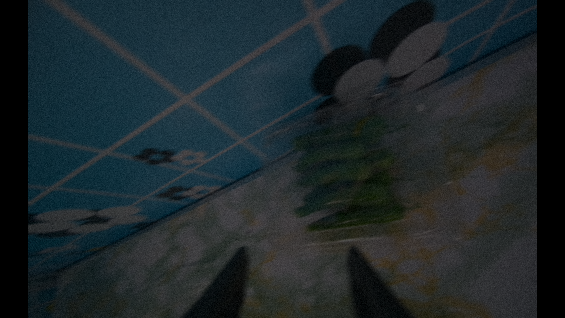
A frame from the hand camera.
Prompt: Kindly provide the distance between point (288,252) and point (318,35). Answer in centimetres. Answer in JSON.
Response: {"value_cm": 22.8}

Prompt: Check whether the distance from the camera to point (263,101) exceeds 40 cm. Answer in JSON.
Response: {"value": false}

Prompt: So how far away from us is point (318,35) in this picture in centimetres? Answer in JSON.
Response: {"value_cm": 13.9}

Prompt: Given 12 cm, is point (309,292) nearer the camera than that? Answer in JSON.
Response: {"value": false}

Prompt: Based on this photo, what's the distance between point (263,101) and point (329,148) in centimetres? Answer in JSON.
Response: {"value_cm": 8.5}

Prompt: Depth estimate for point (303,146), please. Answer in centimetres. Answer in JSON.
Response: {"value_cm": 20.9}

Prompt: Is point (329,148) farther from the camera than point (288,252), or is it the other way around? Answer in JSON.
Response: {"value": "point (288,252)"}

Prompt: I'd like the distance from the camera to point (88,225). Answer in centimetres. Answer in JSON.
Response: {"value_cm": 31.7}

